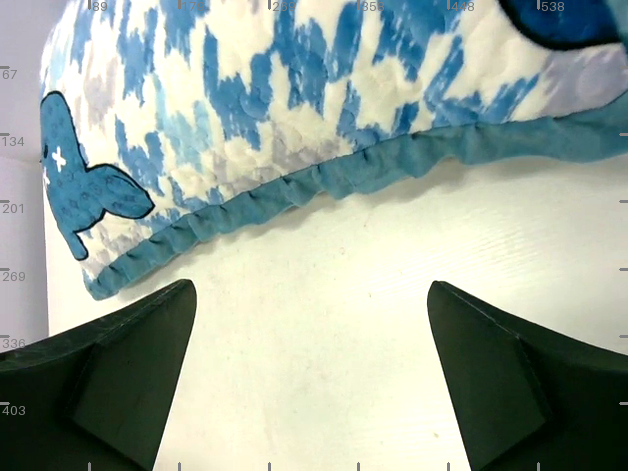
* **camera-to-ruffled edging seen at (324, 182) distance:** 340 millimetres
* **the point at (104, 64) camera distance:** 348 millimetres
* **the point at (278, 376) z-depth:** 425 millimetres
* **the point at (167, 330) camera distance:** 122 millimetres
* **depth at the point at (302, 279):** 415 millimetres
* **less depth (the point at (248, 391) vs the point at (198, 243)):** the point at (248, 391)
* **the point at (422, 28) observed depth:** 214 millimetres
